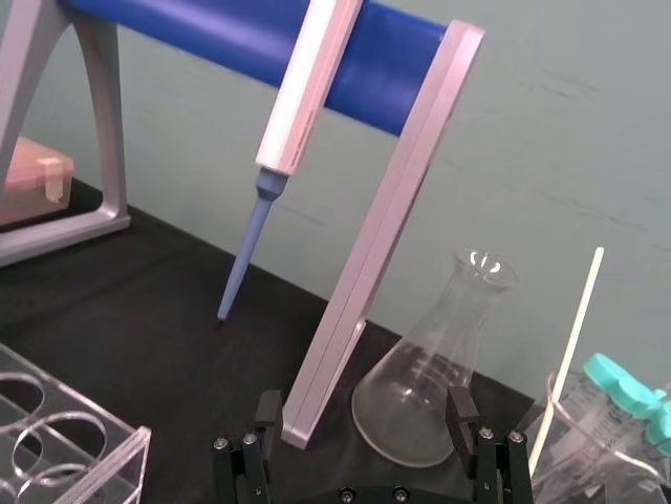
1. closer to camera: pixel (1, 315) or pixel (262, 151)?
(a) pixel (262, 151)
(b) pixel (1, 315)
a
2. quick q: pixel (306, 207) under 300 millimeters from the cam?
(a) No
(b) Yes
a
3. Depth of pixel (40, 349) from the viewer?
(a) 279 millimeters
(b) 139 millimeters
(c) 70 millimeters
(d) 557 millimeters
a
4. Work out how far pixel (620, 347) is from the camera's viewpoint.
(a) 614 millimeters
(b) 1062 millimeters
(c) 356 millimeters
(d) 1834 millimeters
a
5. Can you tell how far pixel (138, 131) is from the camera?
(a) 411 millimeters
(b) 217 millimeters
(c) 115 millimeters
(d) 776 millimeters
d
6. Pixel (40, 349) and pixel (1, 315): distance?
(a) 45 millimeters
(b) 278 millimeters
(c) 151 millimeters
(d) 82 millimeters
a
